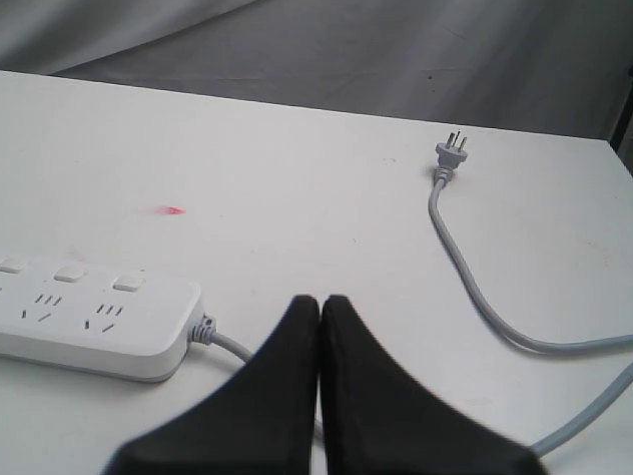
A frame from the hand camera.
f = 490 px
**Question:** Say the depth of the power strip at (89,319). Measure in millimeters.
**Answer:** Roughly 301 millimeters from the viewpoint.

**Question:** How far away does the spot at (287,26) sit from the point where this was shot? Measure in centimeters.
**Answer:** About 111.2 centimeters.

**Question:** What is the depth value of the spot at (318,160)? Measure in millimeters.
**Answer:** About 555 millimeters.

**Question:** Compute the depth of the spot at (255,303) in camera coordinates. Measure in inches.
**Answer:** I'd estimate 14.5 inches.

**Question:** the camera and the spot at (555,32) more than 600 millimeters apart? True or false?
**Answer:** True

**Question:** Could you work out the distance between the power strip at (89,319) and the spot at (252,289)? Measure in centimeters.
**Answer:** Close to 11.9 centimeters.

